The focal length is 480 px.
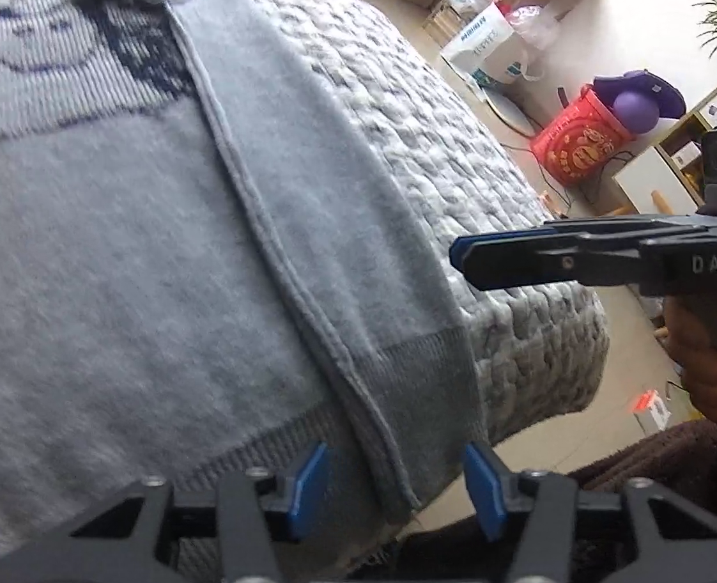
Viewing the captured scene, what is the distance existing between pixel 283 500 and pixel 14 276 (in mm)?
119

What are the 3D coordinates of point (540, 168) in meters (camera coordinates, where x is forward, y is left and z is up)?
(1.655, -0.667, 0.470)

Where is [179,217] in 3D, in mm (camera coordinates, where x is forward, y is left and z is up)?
(184, 72, 31)

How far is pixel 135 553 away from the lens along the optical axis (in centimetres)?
6.2

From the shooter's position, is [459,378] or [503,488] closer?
[503,488]

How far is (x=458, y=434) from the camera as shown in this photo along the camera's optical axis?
0.215 meters

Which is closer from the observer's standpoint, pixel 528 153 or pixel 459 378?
pixel 459 378

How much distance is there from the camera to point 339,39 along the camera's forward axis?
1.212 feet

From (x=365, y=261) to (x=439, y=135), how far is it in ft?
0.587

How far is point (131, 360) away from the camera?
0.472 feet

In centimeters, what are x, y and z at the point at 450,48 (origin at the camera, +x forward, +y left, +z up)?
(178.4, -35.8, 101.5)

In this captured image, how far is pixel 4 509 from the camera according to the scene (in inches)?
3.84

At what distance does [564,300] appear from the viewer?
0.325 m

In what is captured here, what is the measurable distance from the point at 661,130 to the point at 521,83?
25.84 inches

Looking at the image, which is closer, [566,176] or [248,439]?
[248,439]

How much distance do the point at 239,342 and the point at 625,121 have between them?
170.0 cm

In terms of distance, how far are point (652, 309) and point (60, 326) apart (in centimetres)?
170.9

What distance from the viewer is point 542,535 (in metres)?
0.070

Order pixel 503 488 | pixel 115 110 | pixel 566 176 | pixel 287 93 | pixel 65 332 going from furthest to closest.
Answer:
1. pixel 566 176
2. pixel 287 93
3. pixel 115 110
4. pixel 65 332
5. pixel 503 488

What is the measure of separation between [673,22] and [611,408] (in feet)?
4.860

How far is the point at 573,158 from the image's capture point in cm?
158.5

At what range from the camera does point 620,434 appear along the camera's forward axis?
0.997 meters

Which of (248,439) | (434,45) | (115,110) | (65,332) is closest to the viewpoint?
(65,332)
